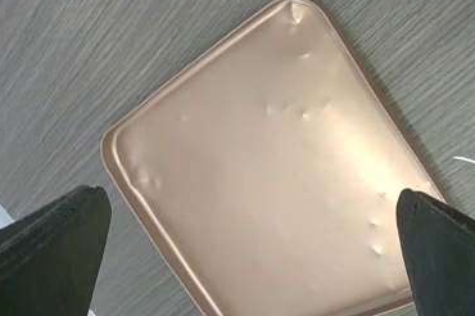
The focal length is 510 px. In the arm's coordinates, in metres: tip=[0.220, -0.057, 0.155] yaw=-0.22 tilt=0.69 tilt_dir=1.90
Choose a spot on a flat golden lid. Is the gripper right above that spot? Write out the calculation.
Flat golden lid: pixel (262, 144)
Going straight down, the gripper lands at: (355, 96)
Error right in the image ≈ -0.056 m
Error up in the image ≈ -0.035 m
Image right, in the arm's axes = (cos(yaw), sin(yaw)) = (cos(-0.22), sin(-0.22)) = (0.976, -0.218)
Image up, in the arm's axes = (-sin(yaw), cos(yaw)) = (0.218, 0.976)
Move = error right × image right + error up × image up = -0.056 × (0.976, -0.218) + (-0.035) × (0.218, 0.976) = (-0.062, -0.022) m
New position = tip + move = (0.220, -0.057) + (-0.062, -0.022) = (0.158, -0.079) m
Distance to move = √((-0.062)² + (-0.022)²) = 0.066 m
Lined up (within 0.02 m)? 0.066 ≥ 0.02, so no
